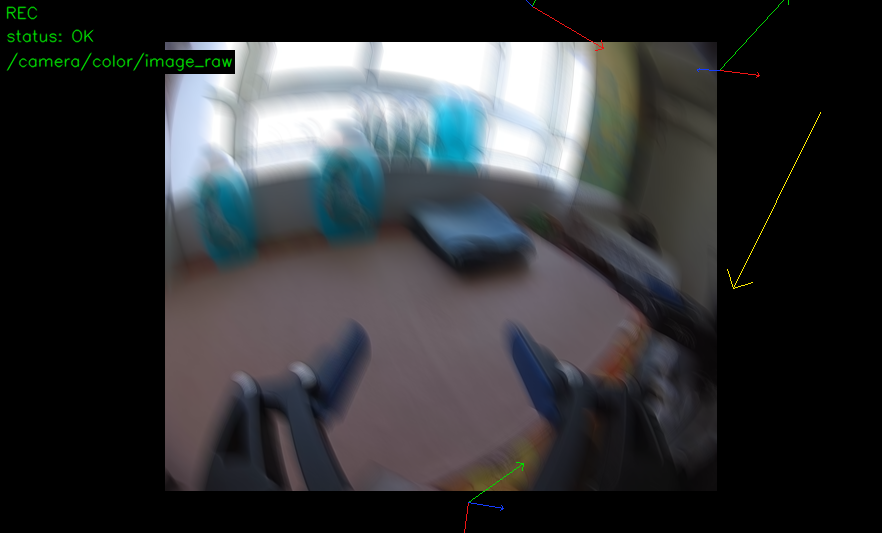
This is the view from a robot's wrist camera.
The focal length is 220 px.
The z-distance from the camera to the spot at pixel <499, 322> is 0.35 meters.
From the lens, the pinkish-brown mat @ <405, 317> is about 0.33 meters away.
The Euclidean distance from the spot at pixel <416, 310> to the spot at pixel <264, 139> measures 1.25 meters.
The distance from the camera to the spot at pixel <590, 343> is 0.33 meters.
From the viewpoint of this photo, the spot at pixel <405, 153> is 0.68 meters away.
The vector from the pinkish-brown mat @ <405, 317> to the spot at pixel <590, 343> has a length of 0.33 meters.
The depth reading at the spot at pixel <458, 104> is 0.60 meters.
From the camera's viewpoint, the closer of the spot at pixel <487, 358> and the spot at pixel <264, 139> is the spot at pixel <487, 358>.
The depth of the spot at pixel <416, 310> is 0.35 meters.
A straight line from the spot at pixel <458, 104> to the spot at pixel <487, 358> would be 0.73 meters long.
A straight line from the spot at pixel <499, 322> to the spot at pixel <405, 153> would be 0.61 meters long.
